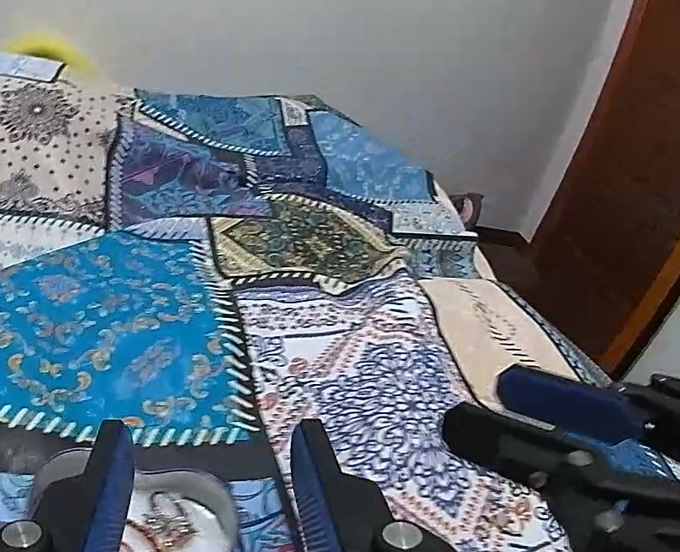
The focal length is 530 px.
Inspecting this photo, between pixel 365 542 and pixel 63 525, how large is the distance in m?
0.052

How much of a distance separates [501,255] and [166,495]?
7.518 ft

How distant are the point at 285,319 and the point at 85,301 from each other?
0.499 feet

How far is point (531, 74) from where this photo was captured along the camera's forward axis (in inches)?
76.51

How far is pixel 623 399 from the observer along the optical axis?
0.162 metres

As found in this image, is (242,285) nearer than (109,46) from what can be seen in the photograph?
Yes

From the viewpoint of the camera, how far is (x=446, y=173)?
208.4cm

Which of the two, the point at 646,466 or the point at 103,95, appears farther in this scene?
the point at 103,95

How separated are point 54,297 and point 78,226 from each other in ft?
0.725

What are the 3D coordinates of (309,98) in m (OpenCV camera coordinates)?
(-0.048, -0.335, 0.960)

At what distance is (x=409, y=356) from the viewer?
14.15 inches

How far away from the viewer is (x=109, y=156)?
0.603 meters

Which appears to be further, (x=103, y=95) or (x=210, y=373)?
(x=103, y=95)

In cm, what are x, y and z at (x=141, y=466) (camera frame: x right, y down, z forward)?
(-10.8, 10.8, 26.7)

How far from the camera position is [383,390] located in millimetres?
327

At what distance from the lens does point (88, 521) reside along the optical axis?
0.074 metres

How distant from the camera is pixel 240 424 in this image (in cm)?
32.1

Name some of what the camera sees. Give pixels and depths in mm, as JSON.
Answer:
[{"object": "white heart-shaped jewelry box", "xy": [203, 506], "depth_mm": 236}, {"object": "patterned bedspread", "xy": [85, 334], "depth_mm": 319}]
